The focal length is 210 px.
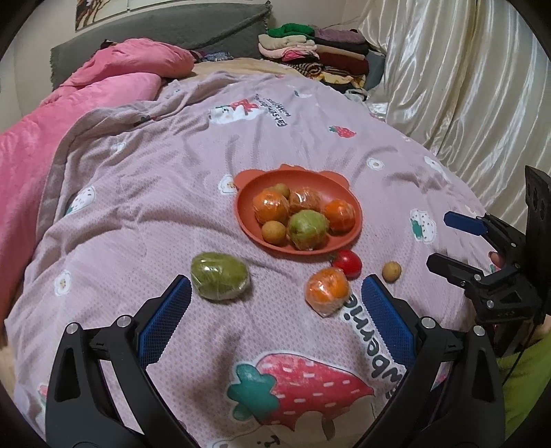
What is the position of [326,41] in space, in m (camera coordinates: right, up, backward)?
(0.432, 1.491, -1.262)

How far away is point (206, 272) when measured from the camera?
166mm

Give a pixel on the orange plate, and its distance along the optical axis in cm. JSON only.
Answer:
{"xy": [243, 213], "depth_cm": 24.3}

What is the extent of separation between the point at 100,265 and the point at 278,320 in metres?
0.202

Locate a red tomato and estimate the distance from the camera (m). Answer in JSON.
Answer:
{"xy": [348, 263], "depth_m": 0.206}

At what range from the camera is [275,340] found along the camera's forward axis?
16.3 cm

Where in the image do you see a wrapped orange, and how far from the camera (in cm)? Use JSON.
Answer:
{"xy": [326, 287], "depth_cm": 18.0}

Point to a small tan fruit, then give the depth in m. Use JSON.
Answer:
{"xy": [392, 272], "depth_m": 0.209}

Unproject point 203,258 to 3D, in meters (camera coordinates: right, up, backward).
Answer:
(-0.063, -0.034, -0.176)

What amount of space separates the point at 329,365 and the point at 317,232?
132mm

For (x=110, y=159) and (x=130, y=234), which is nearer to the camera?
(x=130, y=234)

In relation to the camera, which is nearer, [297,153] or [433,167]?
[297,153]

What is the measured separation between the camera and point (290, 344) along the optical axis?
0.531 feet

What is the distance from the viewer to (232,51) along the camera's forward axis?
1423mm

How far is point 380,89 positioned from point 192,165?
1.739 metres

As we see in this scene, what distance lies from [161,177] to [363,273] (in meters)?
0.272

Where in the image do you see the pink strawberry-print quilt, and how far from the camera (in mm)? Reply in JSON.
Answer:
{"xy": [145, 213], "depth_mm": 220}

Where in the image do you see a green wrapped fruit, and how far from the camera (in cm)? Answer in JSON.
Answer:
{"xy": [219, 276], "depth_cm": 16.7}

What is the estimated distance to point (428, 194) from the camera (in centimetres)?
34.0

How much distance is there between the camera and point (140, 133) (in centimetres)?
31.9

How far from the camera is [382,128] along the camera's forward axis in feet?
1.674

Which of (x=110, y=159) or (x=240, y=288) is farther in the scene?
(x=110, y=159)

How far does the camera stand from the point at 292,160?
329mm
